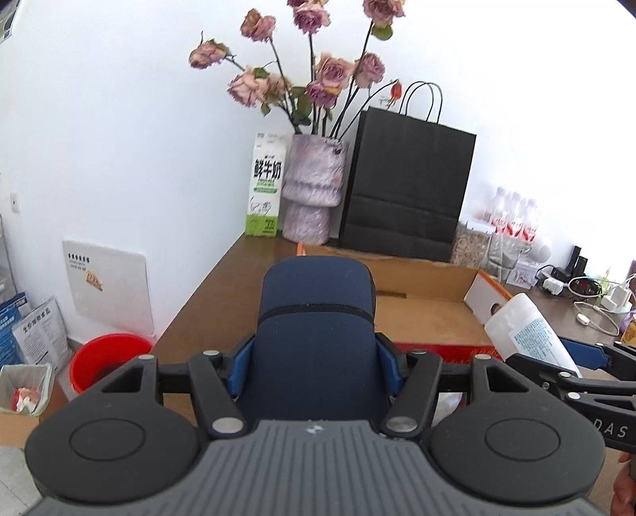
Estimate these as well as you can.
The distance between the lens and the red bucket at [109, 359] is 85 centimetres.
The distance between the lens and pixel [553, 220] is 71 centimetres.
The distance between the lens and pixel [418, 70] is 59 centimetres.
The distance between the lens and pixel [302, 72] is 61 centimetres.
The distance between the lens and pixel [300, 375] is 11 centimetres.
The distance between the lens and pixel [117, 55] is 57 centimetres.
